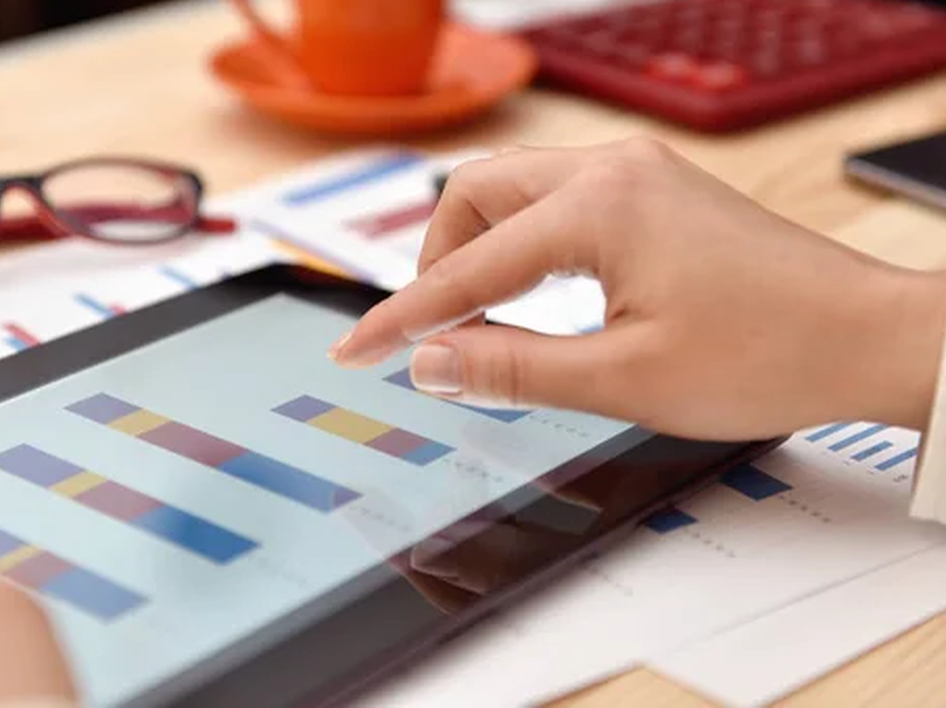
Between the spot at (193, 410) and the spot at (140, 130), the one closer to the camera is the spot at (193, 410).
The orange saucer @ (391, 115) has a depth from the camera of 33.6 inches.
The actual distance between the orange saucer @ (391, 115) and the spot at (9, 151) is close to 5.5 inches.
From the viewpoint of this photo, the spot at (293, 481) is 23.8 inches away.
